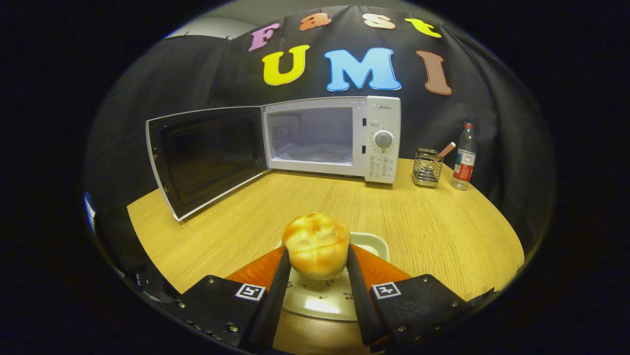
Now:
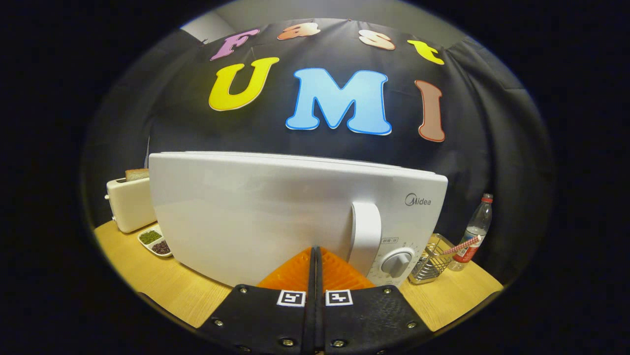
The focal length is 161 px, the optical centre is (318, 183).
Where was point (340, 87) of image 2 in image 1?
[359, 61]
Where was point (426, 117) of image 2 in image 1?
[431, 76]
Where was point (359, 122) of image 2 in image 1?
[377, 82]
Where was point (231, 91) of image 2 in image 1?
[281, 71]
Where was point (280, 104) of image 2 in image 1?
[319, 76]
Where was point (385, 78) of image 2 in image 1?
[391, 51]
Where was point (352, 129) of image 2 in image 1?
[373, 87]
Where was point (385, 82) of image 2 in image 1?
[391, 54]
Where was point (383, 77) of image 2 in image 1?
[389, 51]
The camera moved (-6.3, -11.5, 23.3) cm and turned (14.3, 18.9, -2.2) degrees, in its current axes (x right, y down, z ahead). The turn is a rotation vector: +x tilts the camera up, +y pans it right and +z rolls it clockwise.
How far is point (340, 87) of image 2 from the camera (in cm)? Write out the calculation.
In image 1: (359, 61)
Lens distortion: too large to triangulate
Depth by eye ≈ 44.7 cm
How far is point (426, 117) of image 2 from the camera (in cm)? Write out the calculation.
In image 1: (431, 76)
Lens distortion: too large to triangulate
Depth by eye ≈ 45.4 cm
